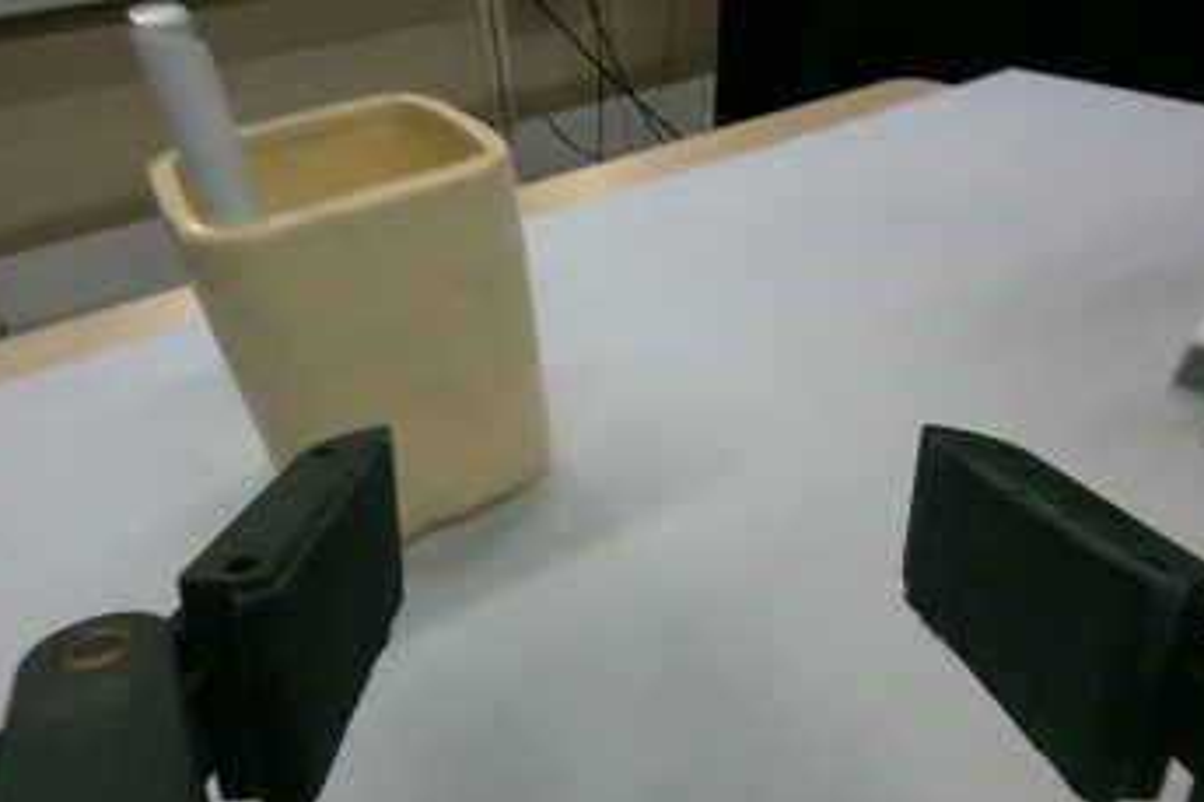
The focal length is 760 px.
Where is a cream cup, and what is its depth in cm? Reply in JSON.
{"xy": [376, 299], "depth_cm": 18.4}
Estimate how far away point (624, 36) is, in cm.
166.7
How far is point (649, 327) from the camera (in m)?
0.331
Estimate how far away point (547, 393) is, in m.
0.298
